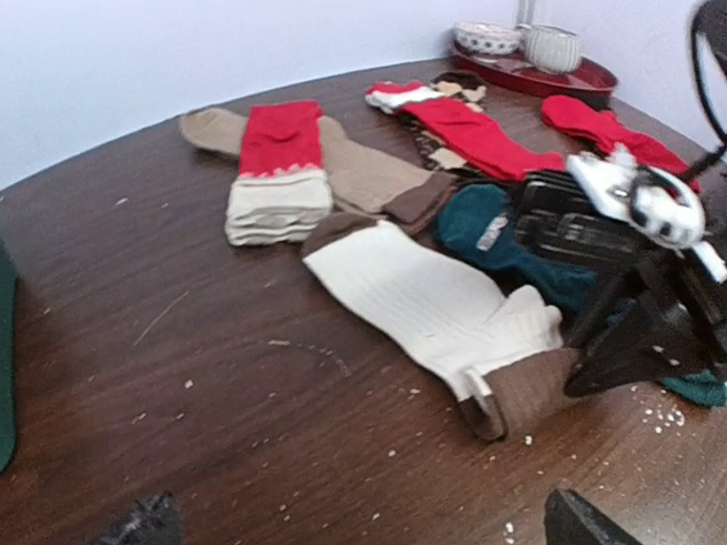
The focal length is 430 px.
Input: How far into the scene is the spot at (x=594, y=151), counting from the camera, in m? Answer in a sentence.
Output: The spot at (x=594, y=151) sits 0.456 m from the camera.
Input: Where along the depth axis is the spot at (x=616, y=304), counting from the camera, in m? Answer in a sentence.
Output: The spot at (x=616, y=304) is at a depth of 0.196 m.
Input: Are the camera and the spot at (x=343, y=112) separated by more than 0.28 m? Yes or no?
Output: Yes
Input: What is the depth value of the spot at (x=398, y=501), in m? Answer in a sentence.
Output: Relative to the camera, the spot at (x=398, y=501) sits at a depth of 0.188 m.
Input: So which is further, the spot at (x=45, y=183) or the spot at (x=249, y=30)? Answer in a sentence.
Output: From the camera's viewpoint, the farther of the spot at (x=45, y=183) and the spot at (x=249, y=30) is the spot at (x=249, y=30).
